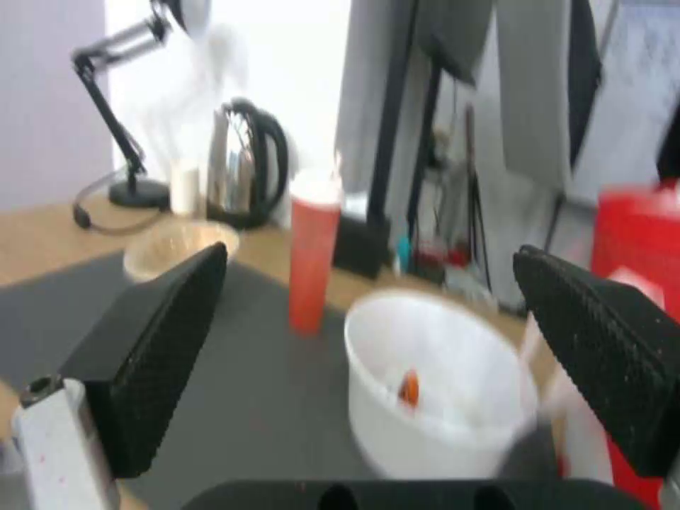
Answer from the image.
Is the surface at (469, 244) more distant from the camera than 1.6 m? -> Yes
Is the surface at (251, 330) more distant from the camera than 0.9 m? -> No
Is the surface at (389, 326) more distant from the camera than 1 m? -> No
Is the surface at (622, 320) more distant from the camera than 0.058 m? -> Yes
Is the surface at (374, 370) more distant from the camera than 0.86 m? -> No
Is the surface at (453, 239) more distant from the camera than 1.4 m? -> Yes
